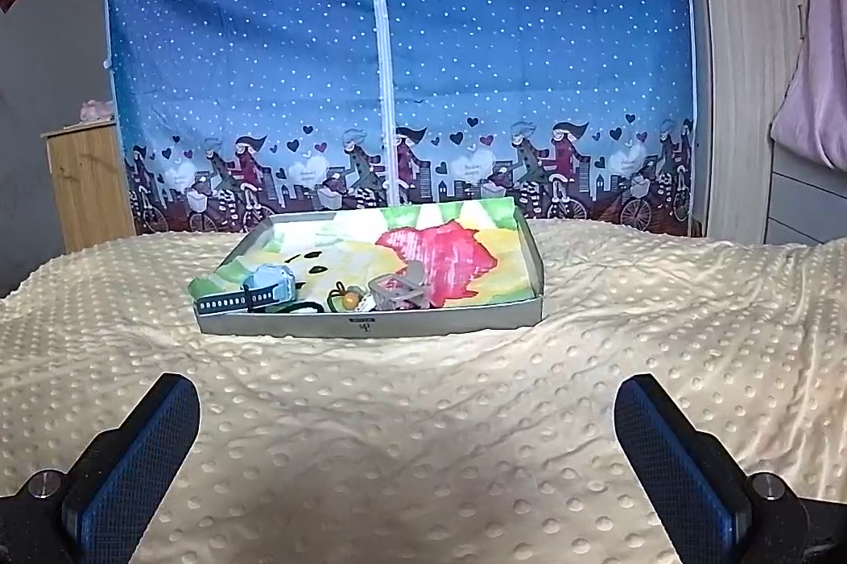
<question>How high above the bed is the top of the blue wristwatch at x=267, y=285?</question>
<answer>Its top is 0.031 m up.</answer>
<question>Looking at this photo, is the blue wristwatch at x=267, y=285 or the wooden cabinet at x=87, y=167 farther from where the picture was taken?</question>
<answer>Looks like the wooden cabinet.</answer>
